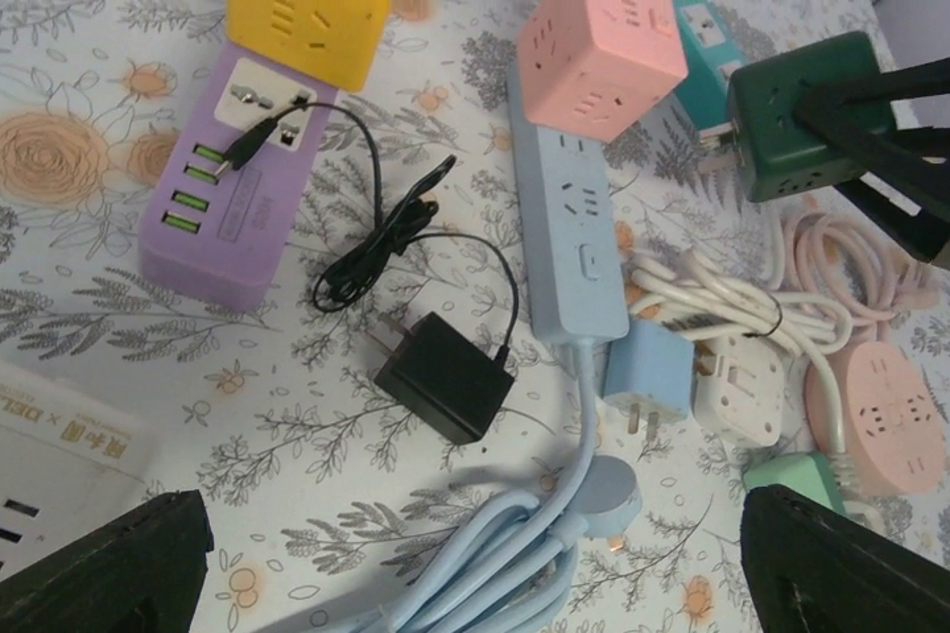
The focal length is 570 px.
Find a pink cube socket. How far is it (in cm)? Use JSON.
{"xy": [599, 49], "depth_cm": 25.5}
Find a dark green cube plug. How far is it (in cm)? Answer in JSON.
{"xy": [789, 164], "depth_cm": 26.1}
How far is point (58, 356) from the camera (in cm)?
20.1
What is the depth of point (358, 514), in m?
0.23
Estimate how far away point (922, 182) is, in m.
0.22
